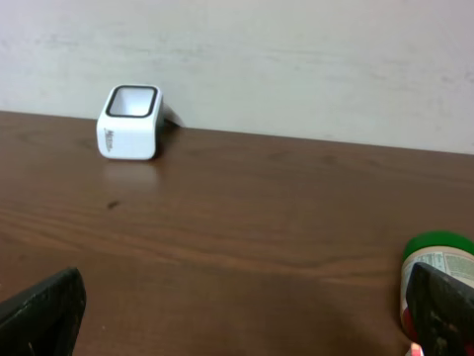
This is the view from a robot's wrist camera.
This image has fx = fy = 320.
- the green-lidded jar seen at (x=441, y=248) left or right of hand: right
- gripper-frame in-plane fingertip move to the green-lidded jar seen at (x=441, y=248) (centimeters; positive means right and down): [17.0, 9.6]
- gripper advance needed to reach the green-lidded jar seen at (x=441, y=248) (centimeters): 14.9
